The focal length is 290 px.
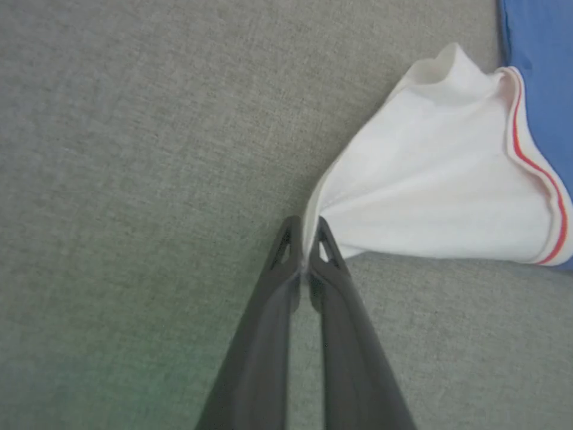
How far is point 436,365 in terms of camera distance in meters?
0.134

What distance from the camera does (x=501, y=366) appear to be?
0.485ft

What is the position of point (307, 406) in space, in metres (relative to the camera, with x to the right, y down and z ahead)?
(0.008, 0.072, 0.111)

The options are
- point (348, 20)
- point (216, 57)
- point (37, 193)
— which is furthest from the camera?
point (348, 20)

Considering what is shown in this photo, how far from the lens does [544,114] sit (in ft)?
0.555

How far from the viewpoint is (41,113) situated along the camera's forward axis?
95mm

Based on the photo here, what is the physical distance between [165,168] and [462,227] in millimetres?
128

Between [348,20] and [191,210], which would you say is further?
[348,20]

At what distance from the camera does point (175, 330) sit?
0.101 metres

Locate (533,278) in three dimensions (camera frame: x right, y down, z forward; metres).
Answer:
(0.145, 0.037, 0.167)

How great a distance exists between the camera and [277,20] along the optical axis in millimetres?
126

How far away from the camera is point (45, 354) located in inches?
3.57

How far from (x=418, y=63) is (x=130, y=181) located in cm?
14.1

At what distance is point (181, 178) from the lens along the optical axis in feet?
0.347

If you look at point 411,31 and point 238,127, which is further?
point 411,31

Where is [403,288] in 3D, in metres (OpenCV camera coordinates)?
(0.054, 0.034, 0.135)

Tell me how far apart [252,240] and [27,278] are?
7.1 cm

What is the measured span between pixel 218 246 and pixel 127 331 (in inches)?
1.57

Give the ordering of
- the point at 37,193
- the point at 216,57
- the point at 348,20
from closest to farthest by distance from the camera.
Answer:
the point at 37,193 → the point at 216,57 → the point at 348,20

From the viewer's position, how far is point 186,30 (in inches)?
4.46

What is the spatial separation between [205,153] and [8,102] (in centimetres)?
6.4

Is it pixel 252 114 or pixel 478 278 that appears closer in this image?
pixel 252 114

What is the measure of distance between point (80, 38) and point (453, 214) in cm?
16.5
